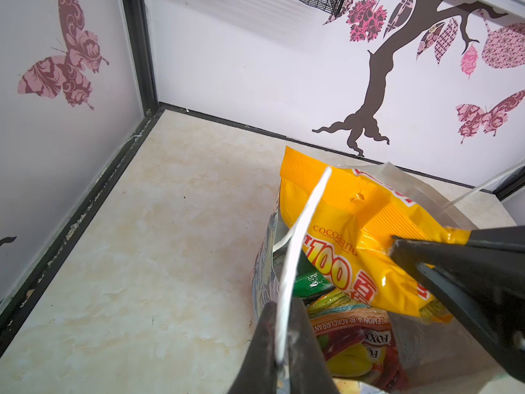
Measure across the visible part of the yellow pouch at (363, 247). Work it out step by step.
True span ~ 7.9 cm
Endpoints: (348, 295), (384, 186)
Apparent span = sqrt((384 - 348)**2 + (295 - 186)**2) = 115 px
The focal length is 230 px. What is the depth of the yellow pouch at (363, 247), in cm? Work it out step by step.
Depth = focal length * true span / apparent span = 230 * 7.9 / 115 = 15.8 cm
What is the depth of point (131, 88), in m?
0.543
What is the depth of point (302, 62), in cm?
56.0
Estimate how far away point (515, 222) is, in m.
0.767
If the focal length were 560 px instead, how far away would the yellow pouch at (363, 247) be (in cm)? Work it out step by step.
Depth = focal length * true span / apparent span = 560 * 7.9 / 115 = 38.5 cm
